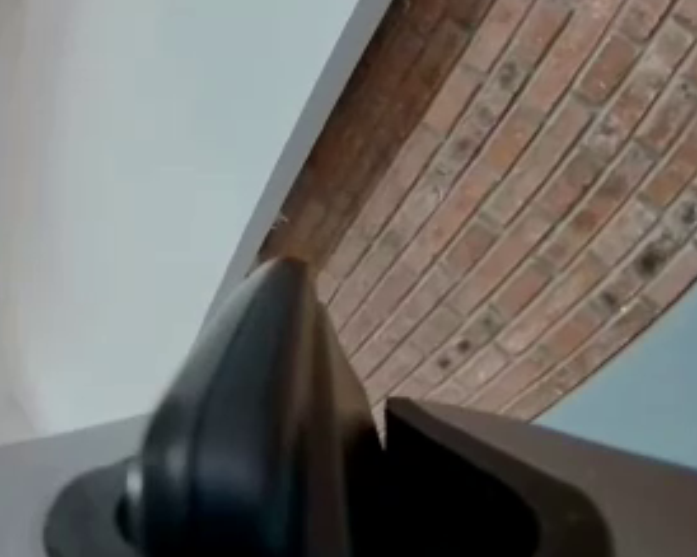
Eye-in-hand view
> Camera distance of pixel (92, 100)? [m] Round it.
0.79 m.
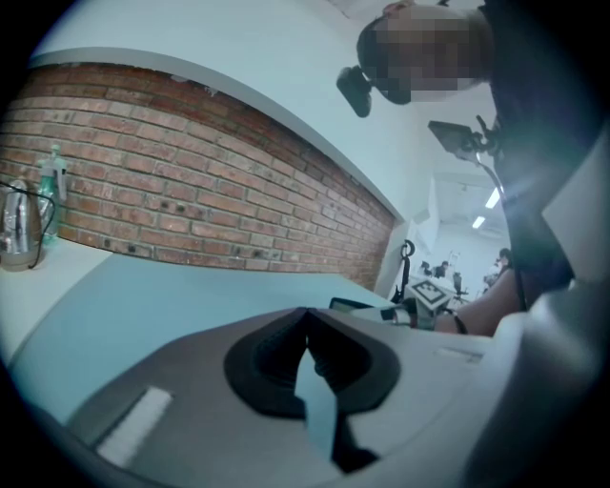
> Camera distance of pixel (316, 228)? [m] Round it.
0.79 m.
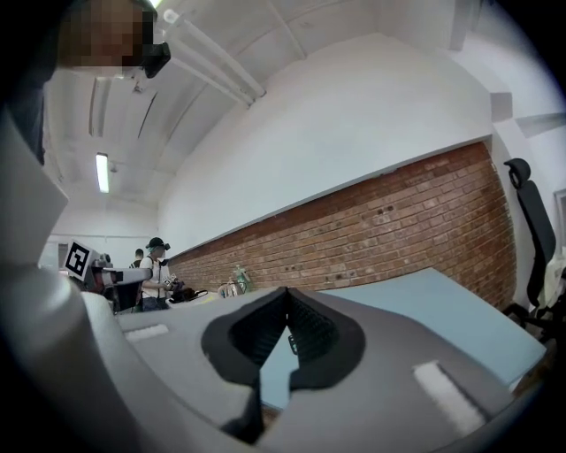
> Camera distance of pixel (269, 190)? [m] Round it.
0.98 m.
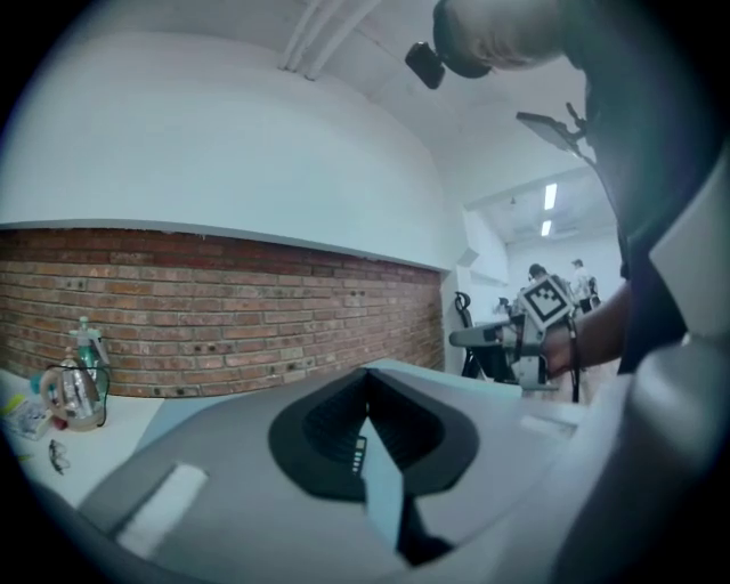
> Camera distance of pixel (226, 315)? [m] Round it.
0.57 m.
